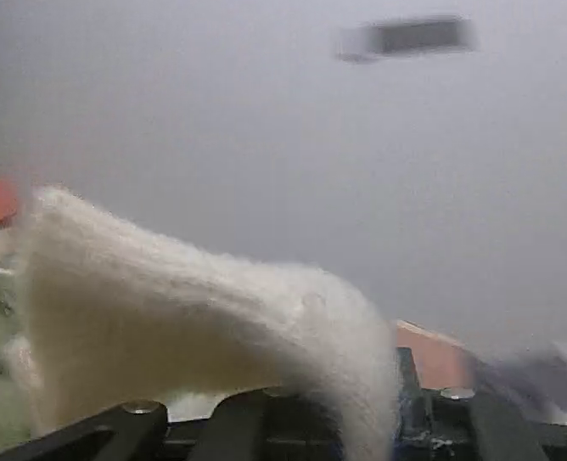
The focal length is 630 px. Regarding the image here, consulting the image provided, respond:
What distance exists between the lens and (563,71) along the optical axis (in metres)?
1.539

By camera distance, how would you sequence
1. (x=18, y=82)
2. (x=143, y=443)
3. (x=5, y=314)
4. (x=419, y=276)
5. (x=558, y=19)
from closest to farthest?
1. (x=143, y=443)
2. (x=5, y=314)
3. (x=558, y=19)
4. (x=419, y=276)
5. (x=18, y=82)

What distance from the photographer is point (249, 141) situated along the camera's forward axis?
1.834 m

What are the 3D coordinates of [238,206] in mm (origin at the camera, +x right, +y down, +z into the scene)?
(-132, -70, 1881)

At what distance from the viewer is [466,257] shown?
171.2 centimetres

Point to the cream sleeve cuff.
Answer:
(199, 319)

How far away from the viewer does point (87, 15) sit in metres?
1.909

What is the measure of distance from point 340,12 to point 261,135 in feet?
1.361

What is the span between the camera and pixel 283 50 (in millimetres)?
1754

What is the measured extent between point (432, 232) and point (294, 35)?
2.213 ft

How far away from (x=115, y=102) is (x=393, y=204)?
0.917 m

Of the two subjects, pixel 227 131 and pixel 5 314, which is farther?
pixel 227 131

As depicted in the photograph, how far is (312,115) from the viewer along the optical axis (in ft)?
5.790

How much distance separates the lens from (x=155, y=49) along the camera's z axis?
6.114 feet

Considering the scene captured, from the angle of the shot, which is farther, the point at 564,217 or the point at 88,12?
the point at 88,12

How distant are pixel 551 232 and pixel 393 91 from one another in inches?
22.88

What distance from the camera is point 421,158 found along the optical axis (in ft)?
5.573

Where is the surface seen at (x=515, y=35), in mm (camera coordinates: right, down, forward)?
(608, -523, 1561)
